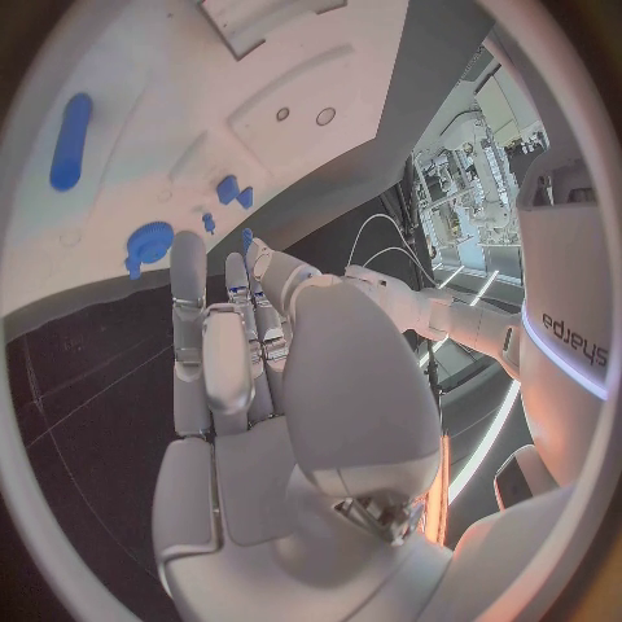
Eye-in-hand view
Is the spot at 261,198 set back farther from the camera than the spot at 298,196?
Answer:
no
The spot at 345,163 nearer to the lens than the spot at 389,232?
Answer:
yes
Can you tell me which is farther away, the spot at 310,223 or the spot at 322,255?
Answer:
the spot at 322,255
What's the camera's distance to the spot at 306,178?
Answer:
0.259 m
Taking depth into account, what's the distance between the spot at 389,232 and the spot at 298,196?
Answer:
0.479 m
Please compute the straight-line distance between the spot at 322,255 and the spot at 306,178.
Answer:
0.435 m
